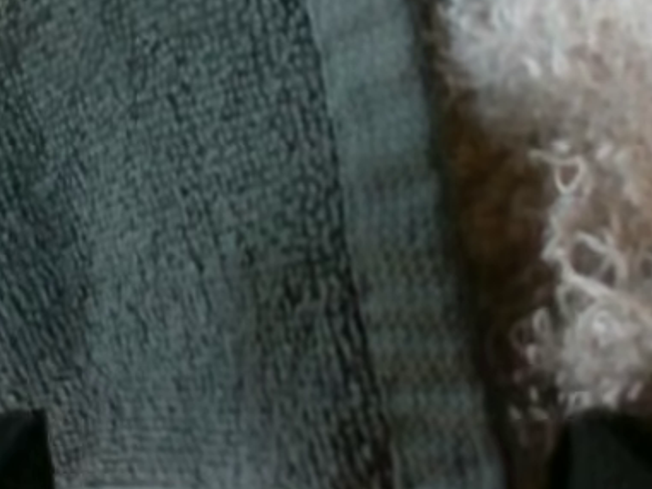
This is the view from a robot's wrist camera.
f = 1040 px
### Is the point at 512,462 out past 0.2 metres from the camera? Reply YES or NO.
NO

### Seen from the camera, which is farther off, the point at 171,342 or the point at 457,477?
The point at 171,342, it's more distant.

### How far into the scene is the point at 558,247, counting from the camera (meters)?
Somewhere near 0.104 metres.

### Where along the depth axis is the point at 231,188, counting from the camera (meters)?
0.127 metres from the camera.

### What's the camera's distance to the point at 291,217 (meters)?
0.121 metres.

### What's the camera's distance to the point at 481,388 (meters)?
That's 0.111 metres.

